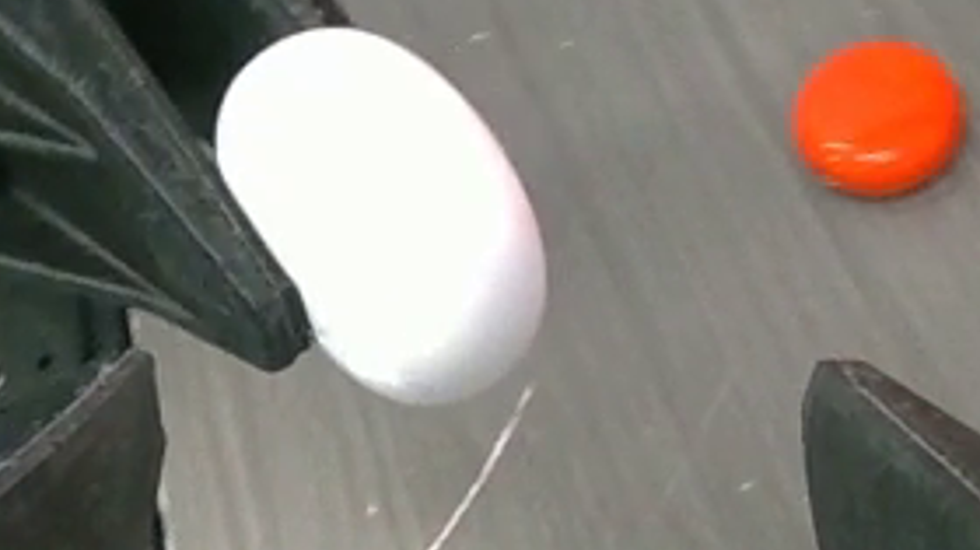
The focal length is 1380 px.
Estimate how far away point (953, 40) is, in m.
0.429
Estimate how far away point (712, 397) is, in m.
0.396
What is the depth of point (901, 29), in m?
0.438
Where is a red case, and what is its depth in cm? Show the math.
Position in the image: (880, 113)
Endpoints: (789, 119), (964, 119)
Size in pixels = 964 - 789 = 175 px
Real size ≈ 5.0 cm
Depth = focal length · real size / size in pixels = 1380 · 5.0 / 175 = 39.4 cm
